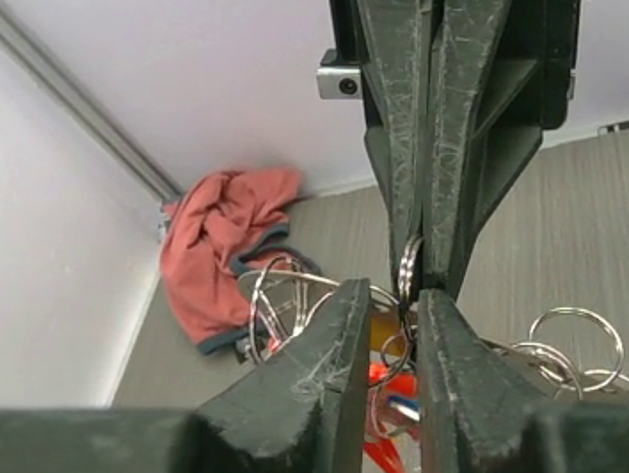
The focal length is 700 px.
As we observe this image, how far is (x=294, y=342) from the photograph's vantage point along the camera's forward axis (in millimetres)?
109

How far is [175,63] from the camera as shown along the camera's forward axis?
2.930 ft

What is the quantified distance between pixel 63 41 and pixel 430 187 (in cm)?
85.4

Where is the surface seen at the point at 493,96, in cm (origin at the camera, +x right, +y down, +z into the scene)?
(4.6, -3.6, 17.5)

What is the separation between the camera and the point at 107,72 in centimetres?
92.7

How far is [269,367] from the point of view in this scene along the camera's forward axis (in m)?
0.099

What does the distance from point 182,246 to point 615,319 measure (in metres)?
0.510

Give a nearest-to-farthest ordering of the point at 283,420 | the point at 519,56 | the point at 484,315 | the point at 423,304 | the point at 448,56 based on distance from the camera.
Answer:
the point at 283,420
the point at 423,304
the point at 448,56
the point at 519,56
the point at 484,315

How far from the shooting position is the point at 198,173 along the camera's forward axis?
1.056 metres

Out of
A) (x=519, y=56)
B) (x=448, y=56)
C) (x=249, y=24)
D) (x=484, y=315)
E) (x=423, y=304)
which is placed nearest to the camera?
(x=423, y=304)

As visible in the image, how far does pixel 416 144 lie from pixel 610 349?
532mm

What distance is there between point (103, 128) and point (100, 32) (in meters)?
0.154

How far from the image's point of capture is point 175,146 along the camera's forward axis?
101.7 cm

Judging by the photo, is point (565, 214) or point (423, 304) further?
point (565, 214)

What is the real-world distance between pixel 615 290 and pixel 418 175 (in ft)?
1.831

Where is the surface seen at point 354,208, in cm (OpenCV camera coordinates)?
(5.3, -3.6, 90.3)

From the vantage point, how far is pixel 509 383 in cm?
8.9

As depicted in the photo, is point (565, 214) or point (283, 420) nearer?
point (283, 420)

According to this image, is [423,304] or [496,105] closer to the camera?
[423,304]

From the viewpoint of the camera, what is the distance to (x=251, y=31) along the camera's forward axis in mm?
829

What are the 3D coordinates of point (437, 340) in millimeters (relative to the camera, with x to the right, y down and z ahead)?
(19, 16, 107)

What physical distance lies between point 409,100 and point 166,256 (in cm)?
75.6

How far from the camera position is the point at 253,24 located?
2.694 feet
